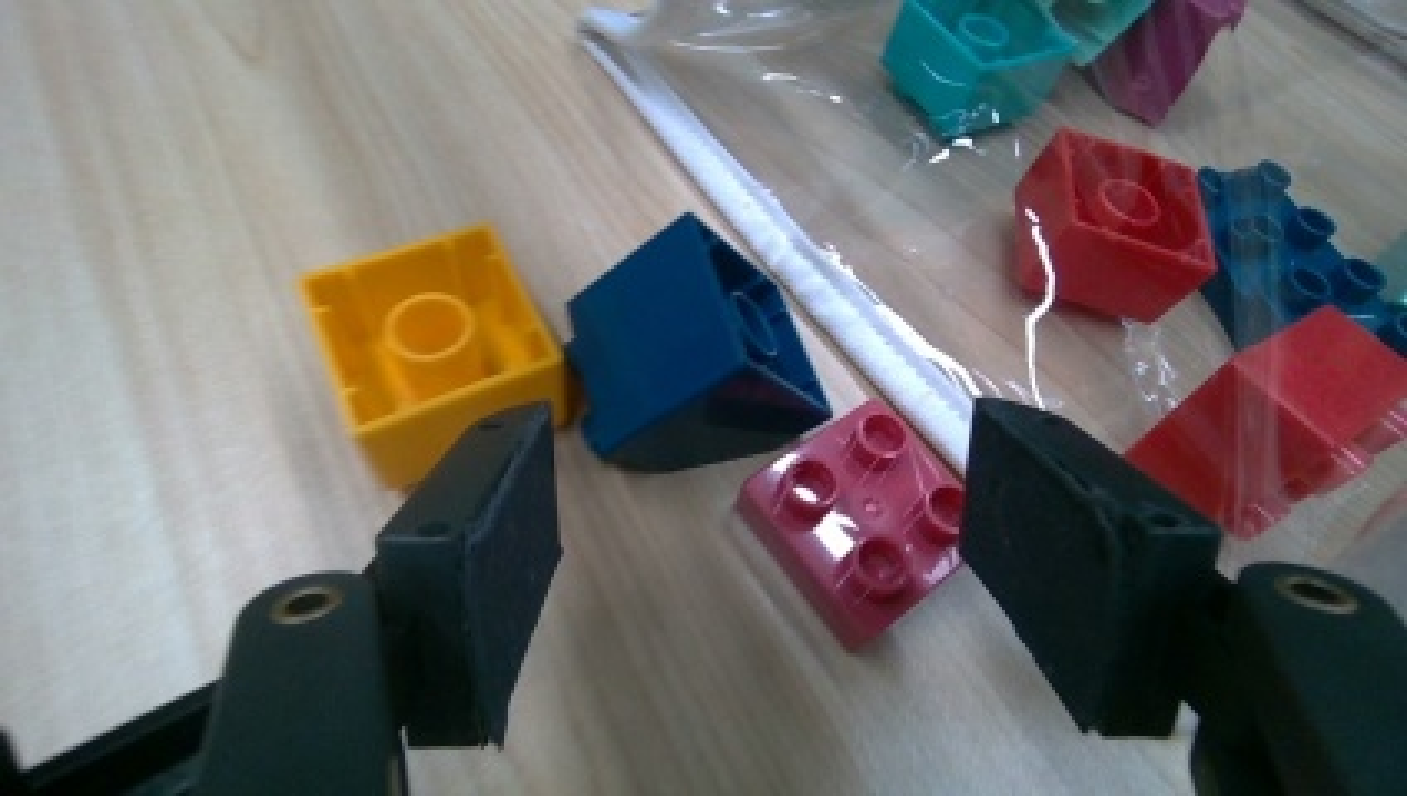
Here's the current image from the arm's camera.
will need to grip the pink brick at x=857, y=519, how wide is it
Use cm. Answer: The pink brick at x=857, y=519: about 3.2 centimetres.
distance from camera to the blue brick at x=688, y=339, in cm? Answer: The blue brick at x=688, y=339 sits about 11.3 centimetres away.
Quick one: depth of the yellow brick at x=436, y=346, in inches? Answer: I'd estimate 4.6 inches.
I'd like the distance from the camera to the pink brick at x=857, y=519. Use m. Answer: 0.116 metres from the camera.
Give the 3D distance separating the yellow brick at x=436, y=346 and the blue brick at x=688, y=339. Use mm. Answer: roughly 41 millimetres
